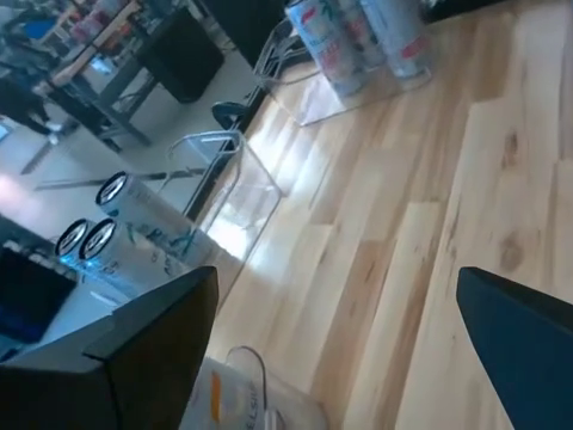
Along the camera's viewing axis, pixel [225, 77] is 3.63 m out.
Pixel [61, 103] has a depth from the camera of 3.51 m.
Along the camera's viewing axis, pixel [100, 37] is 3.30 m out.
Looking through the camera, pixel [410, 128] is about 0.48 m away.
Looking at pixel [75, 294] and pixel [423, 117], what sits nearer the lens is pixel [423, 117].
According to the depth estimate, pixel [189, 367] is 0.09 m from the camera.
